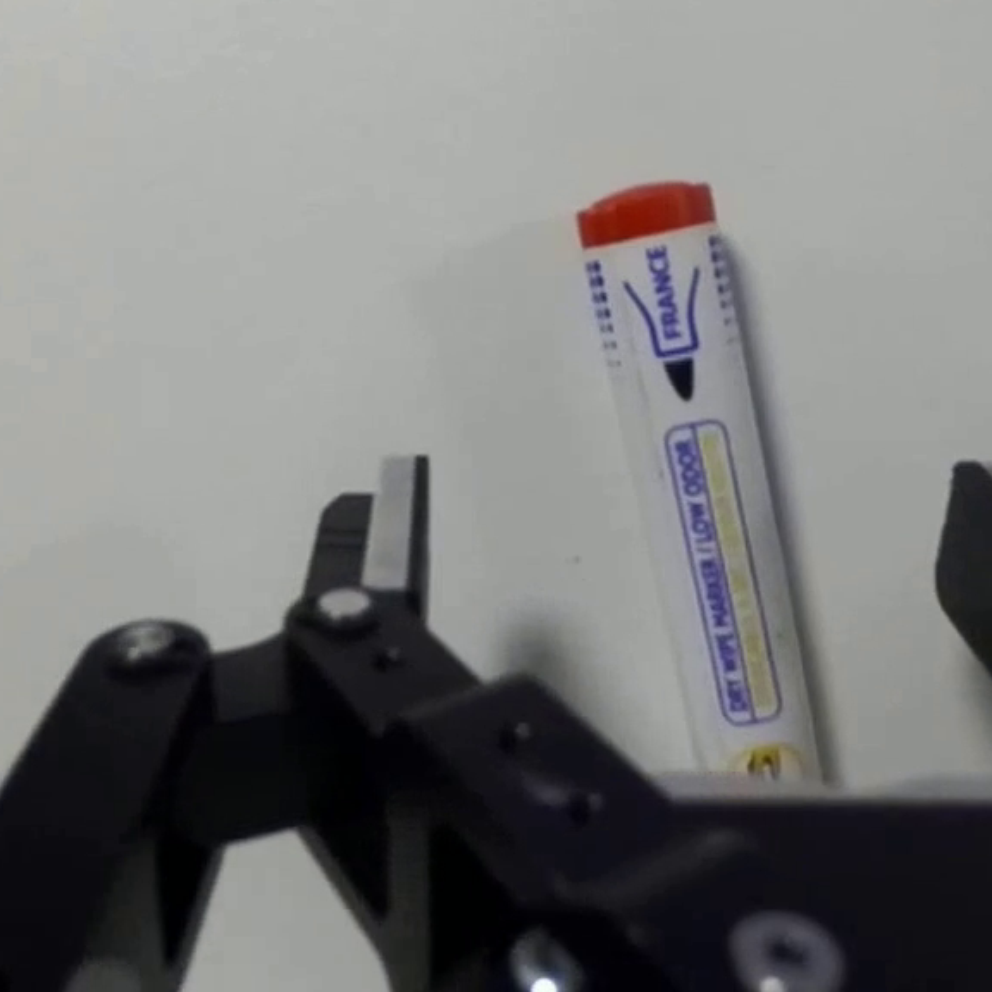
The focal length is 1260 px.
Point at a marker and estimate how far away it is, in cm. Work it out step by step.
Pixel: (658, 274)
Opposite edges: (639, 500), (767, 475)
Apparent size = √((767 - 639)² + (500 - 475)²) = 130 px
Actual size ≈ 1.9 cm
Distance from the camera = focal length × actual size / apparent size = 1260 × 1.9 / 130 = 18.4 cm
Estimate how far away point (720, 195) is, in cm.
19.1
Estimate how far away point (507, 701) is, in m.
0.10
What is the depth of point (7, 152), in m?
0.20
